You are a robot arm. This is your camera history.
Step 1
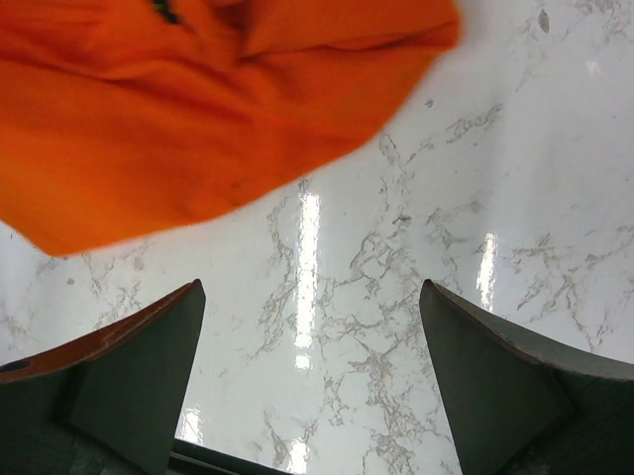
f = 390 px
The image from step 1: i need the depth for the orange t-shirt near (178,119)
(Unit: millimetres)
~290 millimeters

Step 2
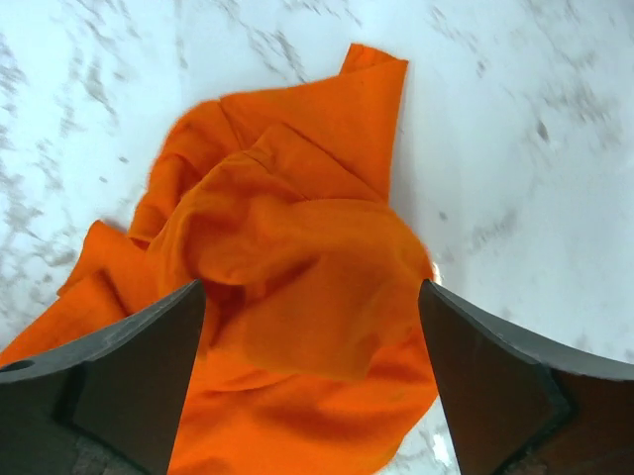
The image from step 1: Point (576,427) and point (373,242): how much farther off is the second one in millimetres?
~225 millimeters

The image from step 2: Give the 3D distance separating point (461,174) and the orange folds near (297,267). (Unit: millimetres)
~122 millimeters

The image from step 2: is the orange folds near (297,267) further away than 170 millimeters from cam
yes

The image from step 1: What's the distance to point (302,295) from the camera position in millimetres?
~310 millimeters

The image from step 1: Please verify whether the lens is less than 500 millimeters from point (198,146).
yes

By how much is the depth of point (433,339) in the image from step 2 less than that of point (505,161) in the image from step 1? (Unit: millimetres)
119 millimeters

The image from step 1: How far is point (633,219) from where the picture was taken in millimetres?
~233 millimeters

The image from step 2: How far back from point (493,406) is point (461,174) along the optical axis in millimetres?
~161 millimeters

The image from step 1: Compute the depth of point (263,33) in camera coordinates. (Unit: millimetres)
~252 millimeters

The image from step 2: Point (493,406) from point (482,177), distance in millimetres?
~190 millimeters

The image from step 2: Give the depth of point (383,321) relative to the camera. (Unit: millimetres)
~229 millimeters

